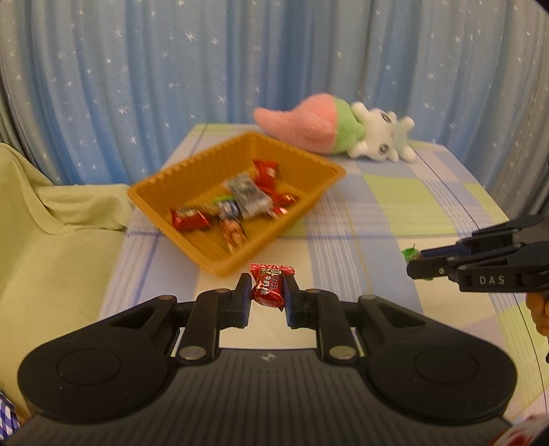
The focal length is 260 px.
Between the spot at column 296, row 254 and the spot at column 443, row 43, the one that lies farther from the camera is the spot at column 443, row 43.
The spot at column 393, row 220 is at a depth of 40.2 centimetres.
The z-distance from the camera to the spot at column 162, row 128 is 75.5 centimetres.
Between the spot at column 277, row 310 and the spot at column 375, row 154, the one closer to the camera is the spot at column 277, row 310.
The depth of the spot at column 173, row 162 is 51.9 centimetres.
